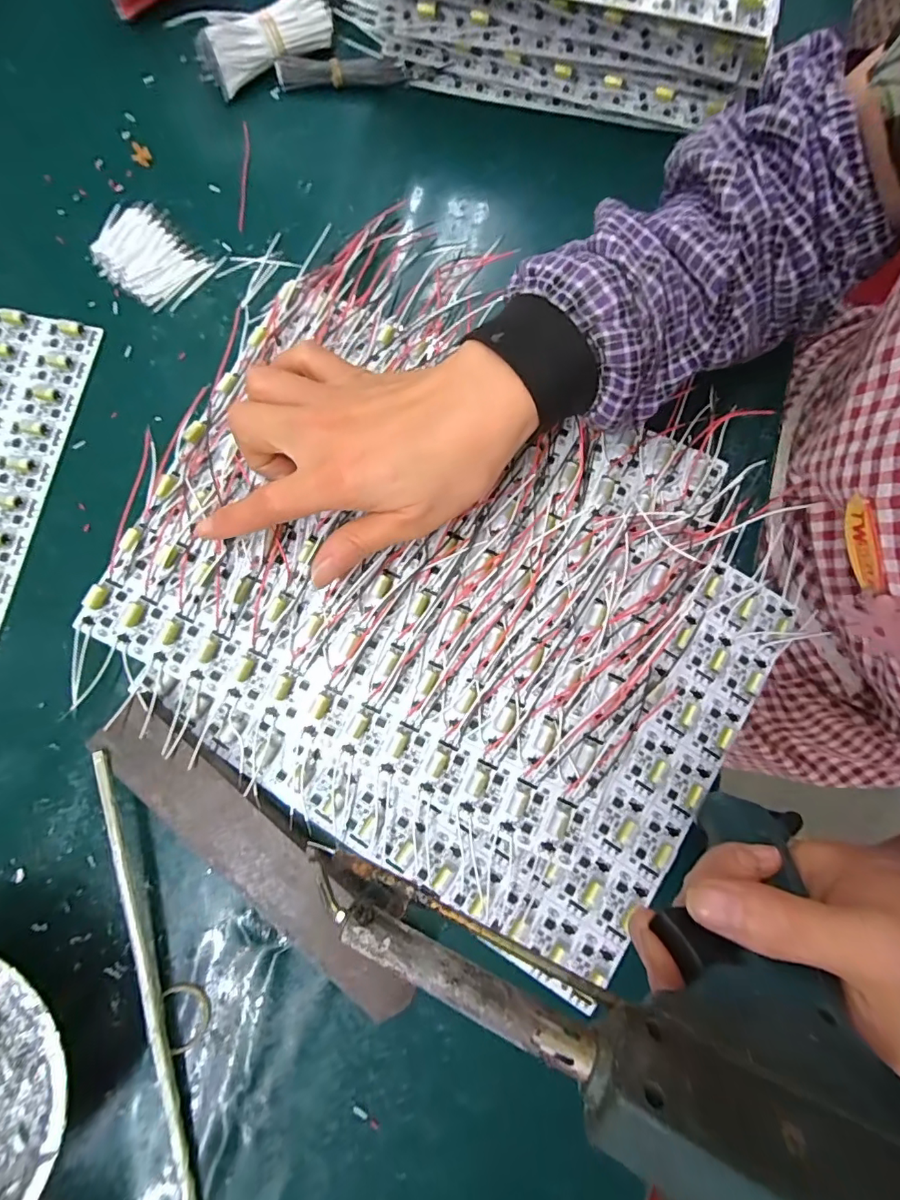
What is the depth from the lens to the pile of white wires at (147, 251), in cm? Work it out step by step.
Edges: (104, 221), (192, 295)
Physical size parallel to the image plane ≈ 7.2 cm
Apparent size = √((192 − 104)² + (295 − 221)²) = 115 px
Focal length ≈ 510 px
Depth = focal length × physical size ÷ apparent size = 510 × 7.2 ÷ 115 = 31.9 cm
